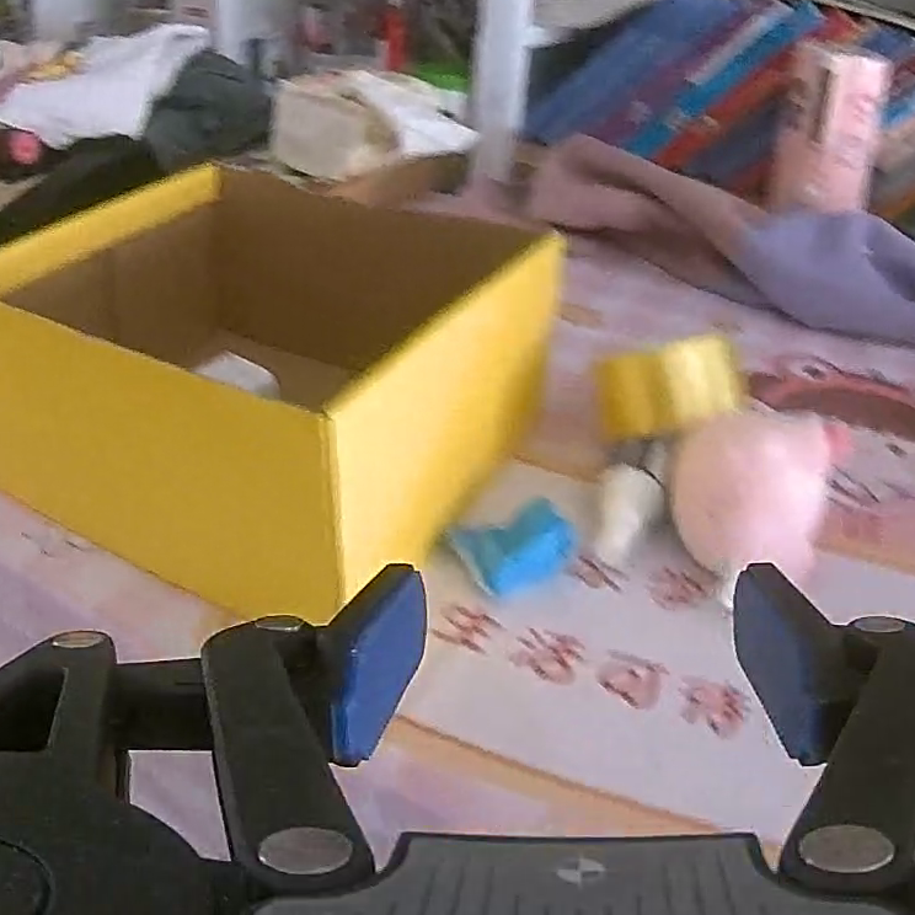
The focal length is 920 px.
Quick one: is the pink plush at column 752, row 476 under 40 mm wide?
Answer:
Nope
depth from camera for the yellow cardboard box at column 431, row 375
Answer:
363 mm
